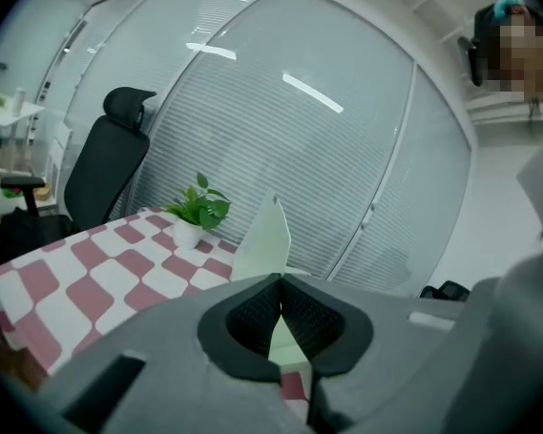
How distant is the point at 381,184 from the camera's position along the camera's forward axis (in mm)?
594

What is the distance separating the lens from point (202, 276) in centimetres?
35.4

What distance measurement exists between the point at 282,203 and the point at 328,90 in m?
0.578

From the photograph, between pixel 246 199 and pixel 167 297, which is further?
pixel 246 199

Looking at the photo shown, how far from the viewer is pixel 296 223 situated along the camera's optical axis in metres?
0.646

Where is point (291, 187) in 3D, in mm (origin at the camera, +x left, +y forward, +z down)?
(-86, 601, -127)

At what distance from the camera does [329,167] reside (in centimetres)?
58.6

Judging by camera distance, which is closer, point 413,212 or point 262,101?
point 262,101

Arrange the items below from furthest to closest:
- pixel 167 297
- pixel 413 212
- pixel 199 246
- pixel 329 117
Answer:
1. pixel 413 212
2. pixel 329 117
3. pixel 199 246
4. pixel 167 297

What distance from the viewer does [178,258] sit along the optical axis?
36.4 cm

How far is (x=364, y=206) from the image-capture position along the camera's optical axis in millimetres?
639

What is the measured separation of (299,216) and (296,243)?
13.6cm

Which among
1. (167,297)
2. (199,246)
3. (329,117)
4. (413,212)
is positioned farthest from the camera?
(413,212)

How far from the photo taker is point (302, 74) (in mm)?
461

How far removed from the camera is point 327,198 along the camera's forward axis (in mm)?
623

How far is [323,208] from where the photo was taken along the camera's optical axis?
63.4 cm

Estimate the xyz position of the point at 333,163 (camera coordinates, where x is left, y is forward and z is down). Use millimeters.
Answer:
(-277, 582, -238)

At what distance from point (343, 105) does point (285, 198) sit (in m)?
0.525

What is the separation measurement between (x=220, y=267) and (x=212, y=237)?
0.171 m

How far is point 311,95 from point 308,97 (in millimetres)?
18

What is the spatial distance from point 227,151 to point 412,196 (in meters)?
1.051

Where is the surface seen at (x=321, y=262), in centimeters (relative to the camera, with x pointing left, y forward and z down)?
(-25.4, 70.8, 24.1)
